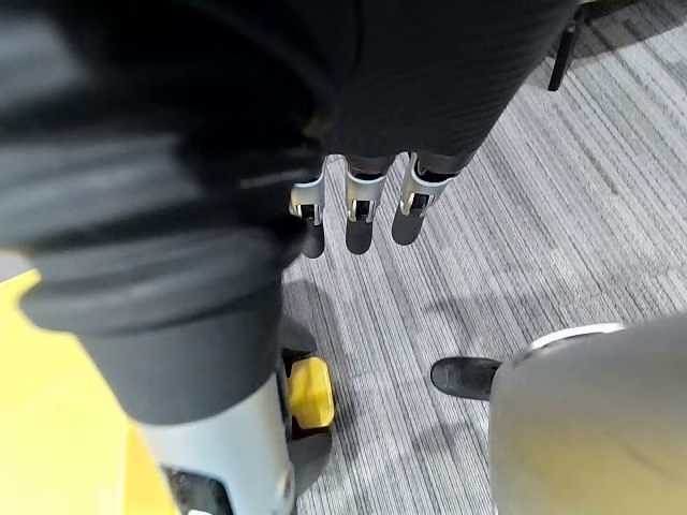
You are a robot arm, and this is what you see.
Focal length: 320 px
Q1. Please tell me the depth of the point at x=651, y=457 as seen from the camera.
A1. I'd say 3.9 in.

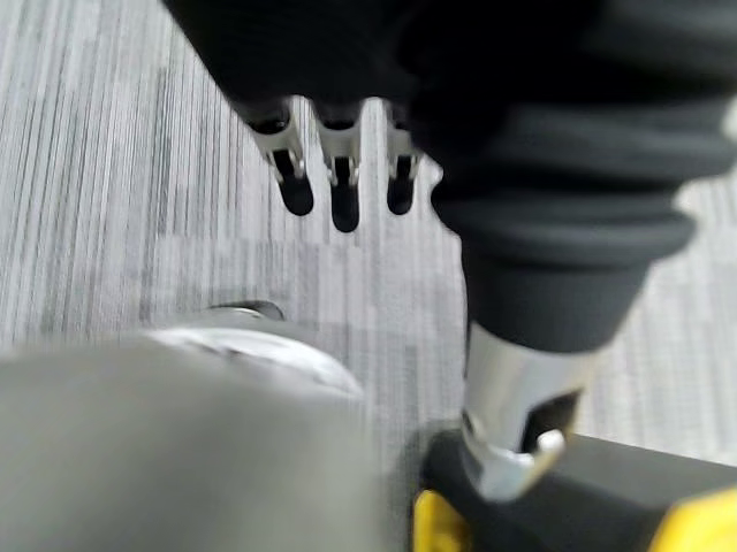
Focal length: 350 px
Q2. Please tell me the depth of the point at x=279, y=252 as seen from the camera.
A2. I'd say 21.7 in.

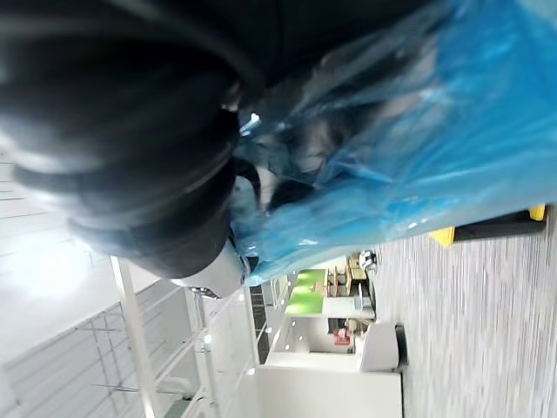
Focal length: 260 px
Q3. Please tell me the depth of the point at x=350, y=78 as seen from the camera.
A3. I'd say 2.9 in.

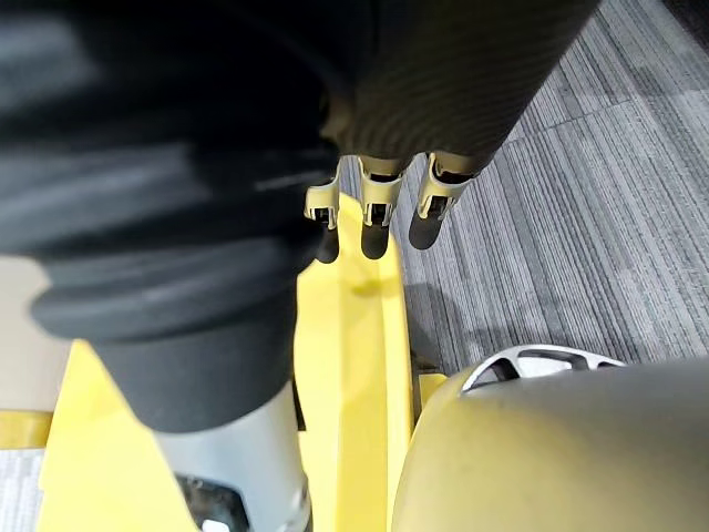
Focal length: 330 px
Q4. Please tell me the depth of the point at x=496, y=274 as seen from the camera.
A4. I'd say 22.3 in.

